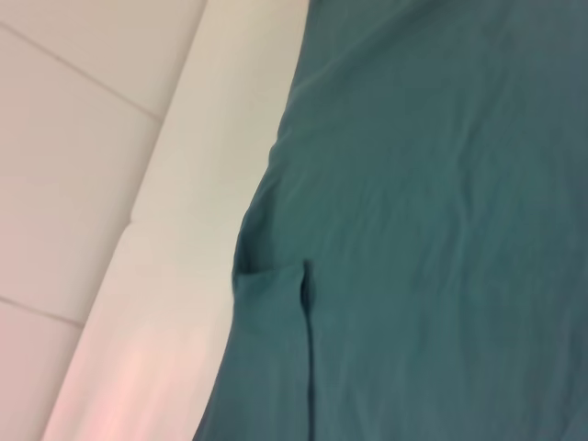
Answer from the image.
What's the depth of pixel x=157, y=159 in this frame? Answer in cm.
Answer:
92.8cm
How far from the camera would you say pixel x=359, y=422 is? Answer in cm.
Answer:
39.2cm
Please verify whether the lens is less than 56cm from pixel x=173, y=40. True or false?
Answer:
false
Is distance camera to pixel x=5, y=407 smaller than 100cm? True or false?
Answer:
true
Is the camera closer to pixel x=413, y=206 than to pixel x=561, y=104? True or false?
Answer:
false
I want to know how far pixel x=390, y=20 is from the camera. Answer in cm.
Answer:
56.7cm
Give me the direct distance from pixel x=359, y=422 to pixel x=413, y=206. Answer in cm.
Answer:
16.8cm
